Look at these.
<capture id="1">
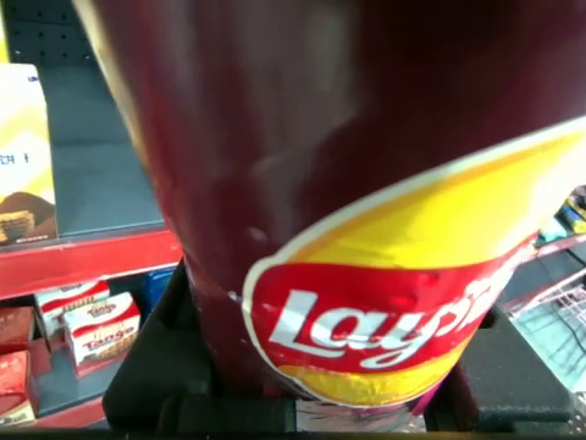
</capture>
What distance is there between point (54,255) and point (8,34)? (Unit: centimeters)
About 29.3 cm.
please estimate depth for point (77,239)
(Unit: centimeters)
About 34.5 cm.
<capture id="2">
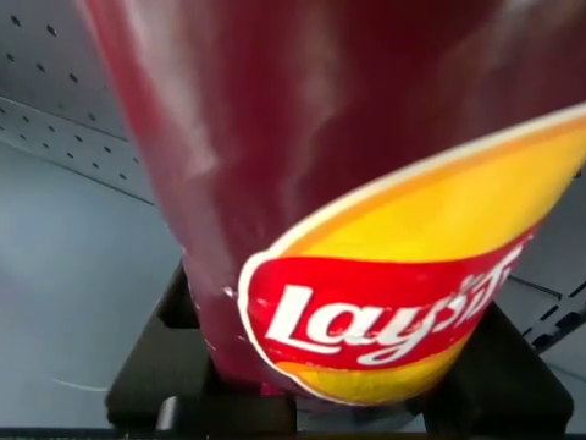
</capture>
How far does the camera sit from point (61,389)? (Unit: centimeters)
About 21.7 cm.
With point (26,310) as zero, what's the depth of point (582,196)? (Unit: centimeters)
About -12.8 cm.
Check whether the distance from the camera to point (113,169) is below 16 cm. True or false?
False.
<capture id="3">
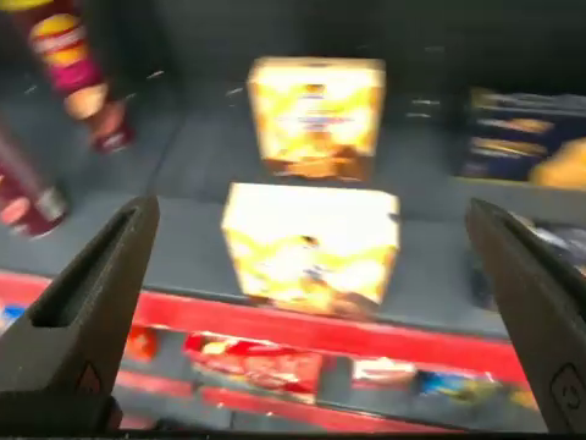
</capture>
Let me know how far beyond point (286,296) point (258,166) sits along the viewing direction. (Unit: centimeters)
About 15.5 cm.
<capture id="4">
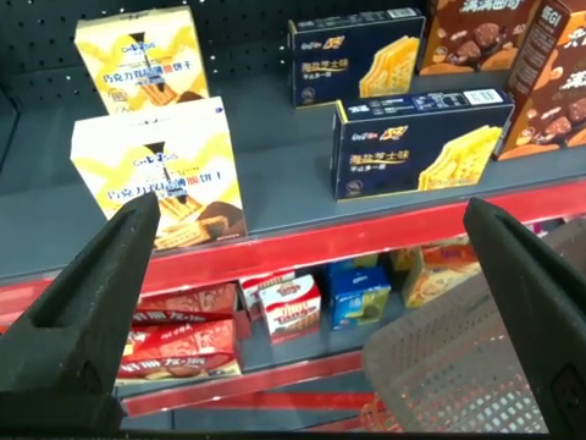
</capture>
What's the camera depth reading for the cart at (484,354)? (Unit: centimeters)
About 50.1 cm.
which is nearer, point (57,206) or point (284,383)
Point (57,206).
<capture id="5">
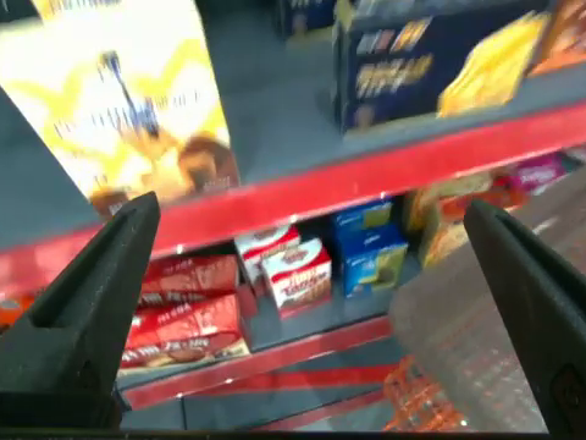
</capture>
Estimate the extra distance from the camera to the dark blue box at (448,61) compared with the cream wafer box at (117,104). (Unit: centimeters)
About 7.9 cm.
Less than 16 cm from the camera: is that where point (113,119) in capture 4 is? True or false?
False.
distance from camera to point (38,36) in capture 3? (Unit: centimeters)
About 40.5 cm.
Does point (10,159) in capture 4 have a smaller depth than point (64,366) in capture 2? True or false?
False.
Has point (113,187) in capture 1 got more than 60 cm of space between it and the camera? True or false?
False.
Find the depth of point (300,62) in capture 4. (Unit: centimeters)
About 47.2 cm.
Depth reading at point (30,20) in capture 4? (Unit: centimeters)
About 45.9 cm.
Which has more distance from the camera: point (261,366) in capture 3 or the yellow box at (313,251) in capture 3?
Point (261,366) in capture 3.
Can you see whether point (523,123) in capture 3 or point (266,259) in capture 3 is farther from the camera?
Point (523,123) in capture 3.
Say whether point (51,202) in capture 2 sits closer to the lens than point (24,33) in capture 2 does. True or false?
False.
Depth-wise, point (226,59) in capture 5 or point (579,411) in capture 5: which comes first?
Point (579,411) in capture 5.
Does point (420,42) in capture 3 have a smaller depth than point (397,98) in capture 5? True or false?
False.
